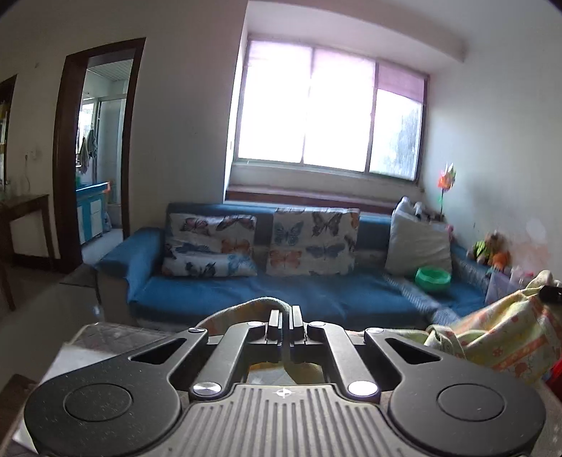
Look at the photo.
How far is the spot at (x=233, y=355) from the blue sofa located at (x=319, y=289)?
1.49 meters

What depth does the camera see the blue sofa located at (x=319, y=289) at?
1.51 meters

the depth at the doorway located at (x=100, y=149)?
3.16 meters

What is the distance between the camera and the spot at (x=143, y=286)?
1.31 meters

The spot at (x=261, y=78) or the green bowl located at (x=433, y=278), farther from camera?
The spot at (x=261, y=78)

What's the depth to the spot at (x=356, y=26)?
1.81 meters

depth check: the spot at (x=313, y=191) beyond the spot at (x=233, y=355)? Reply YES or NO.
YES

The spot at (x=143, y=286) and the green bowl located at (x=433, y=278): distance?
1.80 meters

